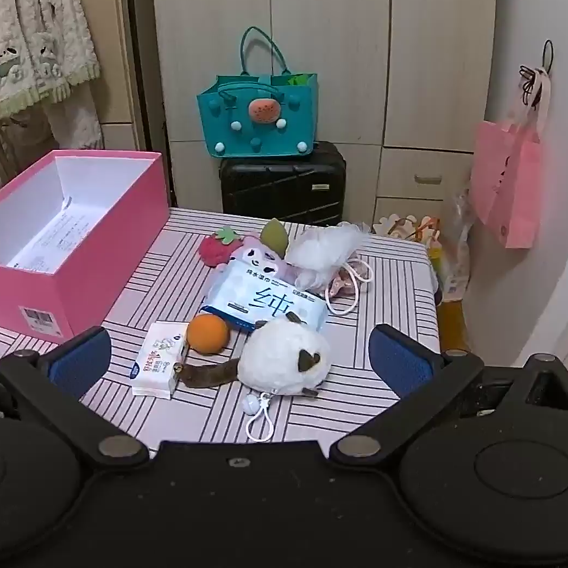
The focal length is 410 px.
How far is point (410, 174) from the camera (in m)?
1.255
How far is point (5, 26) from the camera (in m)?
0.879
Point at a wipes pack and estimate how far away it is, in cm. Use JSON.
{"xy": [245, 297], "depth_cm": 42.1}
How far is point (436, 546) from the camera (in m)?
0.034
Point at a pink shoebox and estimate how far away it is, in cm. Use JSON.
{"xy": [49, 252], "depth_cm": 55.6}
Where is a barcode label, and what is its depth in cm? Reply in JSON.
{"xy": [40, 321], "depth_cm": 39.4}
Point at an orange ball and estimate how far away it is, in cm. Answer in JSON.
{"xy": [206, 331], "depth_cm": 39.4}
